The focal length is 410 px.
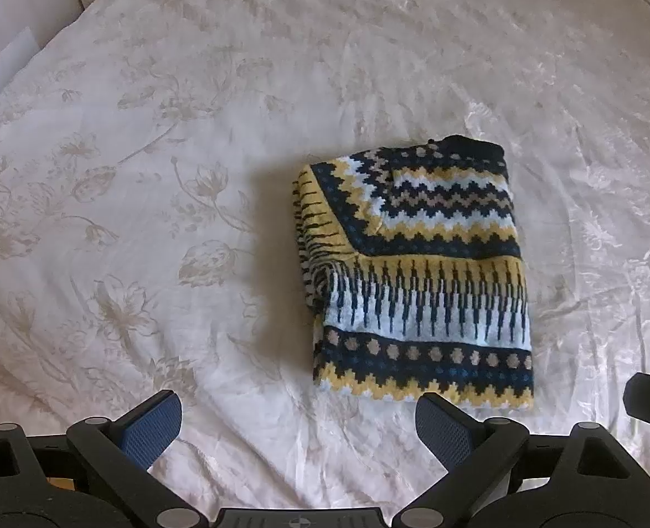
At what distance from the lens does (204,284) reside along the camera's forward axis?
1.058 feet

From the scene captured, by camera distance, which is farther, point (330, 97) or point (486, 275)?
point (330, 97)

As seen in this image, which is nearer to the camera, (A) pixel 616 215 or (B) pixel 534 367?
(B) pixel 534 367

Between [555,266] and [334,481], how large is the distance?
0.283 metres

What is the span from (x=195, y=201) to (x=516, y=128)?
1.230 feet

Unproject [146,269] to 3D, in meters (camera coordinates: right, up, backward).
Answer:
(-0.148, -0.002, -0.321)

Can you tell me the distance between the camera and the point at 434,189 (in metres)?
0.379

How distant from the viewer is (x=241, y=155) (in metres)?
0.386

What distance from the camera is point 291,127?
16.04 inches

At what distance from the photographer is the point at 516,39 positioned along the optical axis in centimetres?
55.1

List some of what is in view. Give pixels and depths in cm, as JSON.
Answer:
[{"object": "small knitted sweater", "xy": [420, 277], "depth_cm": 33.4}, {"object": "white floral bedspread", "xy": [109, 199], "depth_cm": 34.9}]

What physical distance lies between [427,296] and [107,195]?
1.000 ft

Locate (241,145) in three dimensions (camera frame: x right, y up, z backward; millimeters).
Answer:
(-81, 118, -392)

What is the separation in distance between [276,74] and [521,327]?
37.6 cm

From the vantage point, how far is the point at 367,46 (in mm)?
490

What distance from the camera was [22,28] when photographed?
3.434 ft

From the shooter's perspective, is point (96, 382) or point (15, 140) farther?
point (15, 140)

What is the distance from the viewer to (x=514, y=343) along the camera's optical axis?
0.312 meters
